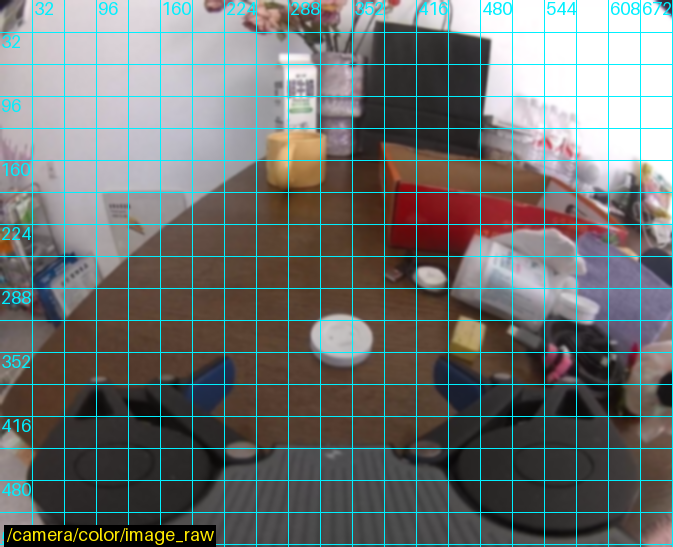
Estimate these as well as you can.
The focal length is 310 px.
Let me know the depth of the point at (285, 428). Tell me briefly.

Maybe 15.6 cm.

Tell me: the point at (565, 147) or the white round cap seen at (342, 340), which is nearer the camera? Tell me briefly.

The white round cap seen at (342, 340) is in front.

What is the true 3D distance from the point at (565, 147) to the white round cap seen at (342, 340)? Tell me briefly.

Around 79.7 cm.

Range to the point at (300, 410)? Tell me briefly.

Looks like 16.6 cm.

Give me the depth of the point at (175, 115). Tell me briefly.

Depth: 75.9 cm.

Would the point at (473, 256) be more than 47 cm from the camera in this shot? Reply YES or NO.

NO

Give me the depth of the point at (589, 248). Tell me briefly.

It's about 24.8 cm away.

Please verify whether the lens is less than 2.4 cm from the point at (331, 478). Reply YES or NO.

NO

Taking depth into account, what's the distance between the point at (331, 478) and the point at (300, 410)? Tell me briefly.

Roughly 12.3 cm in a straight line.

